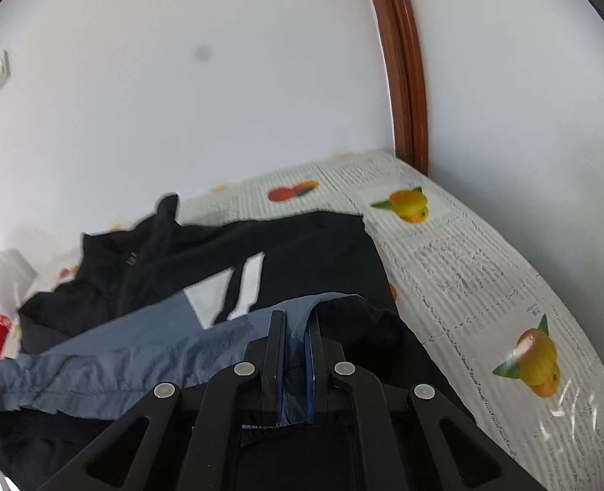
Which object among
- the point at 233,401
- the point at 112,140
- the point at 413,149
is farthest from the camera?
the point at 413,149

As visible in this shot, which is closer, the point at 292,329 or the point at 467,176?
the point at 292,329

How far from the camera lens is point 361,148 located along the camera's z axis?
49.1 cm

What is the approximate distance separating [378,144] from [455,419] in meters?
0.521

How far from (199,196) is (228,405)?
461mm

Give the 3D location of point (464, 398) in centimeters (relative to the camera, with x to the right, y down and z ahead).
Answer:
(12.3, 11.3, 14.0)

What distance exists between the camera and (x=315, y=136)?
0.455 meters

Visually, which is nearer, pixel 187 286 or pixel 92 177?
pixel 187 286

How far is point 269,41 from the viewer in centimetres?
32.6

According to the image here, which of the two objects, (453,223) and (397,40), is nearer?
(453,223)

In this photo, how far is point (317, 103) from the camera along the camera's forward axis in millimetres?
415

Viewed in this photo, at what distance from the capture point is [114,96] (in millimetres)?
302

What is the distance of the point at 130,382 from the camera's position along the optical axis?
15.6 cm

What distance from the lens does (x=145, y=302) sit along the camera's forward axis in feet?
0.840

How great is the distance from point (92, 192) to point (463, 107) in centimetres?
69.1

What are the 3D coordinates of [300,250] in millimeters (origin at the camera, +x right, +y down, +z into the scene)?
(-1, 5, 248)

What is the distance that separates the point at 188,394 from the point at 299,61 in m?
0.466

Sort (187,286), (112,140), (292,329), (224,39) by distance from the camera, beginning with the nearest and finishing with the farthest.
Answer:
1. (292,329)
2. (187,286)
3. (224,39)
4. (112,140)

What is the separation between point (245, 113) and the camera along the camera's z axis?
39.8 cm

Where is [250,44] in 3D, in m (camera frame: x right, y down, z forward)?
(-0.081, -0.329, 0.322)

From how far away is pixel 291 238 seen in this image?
0.899 ft

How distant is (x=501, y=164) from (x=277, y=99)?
37.5cm

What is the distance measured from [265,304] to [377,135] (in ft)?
1.377
